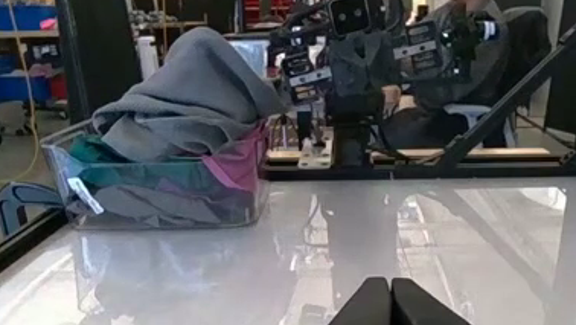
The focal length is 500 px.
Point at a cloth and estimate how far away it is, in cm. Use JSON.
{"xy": [197, 106], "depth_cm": 55.1}
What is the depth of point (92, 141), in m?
0.557
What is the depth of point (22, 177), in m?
3.508
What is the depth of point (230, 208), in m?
0.595
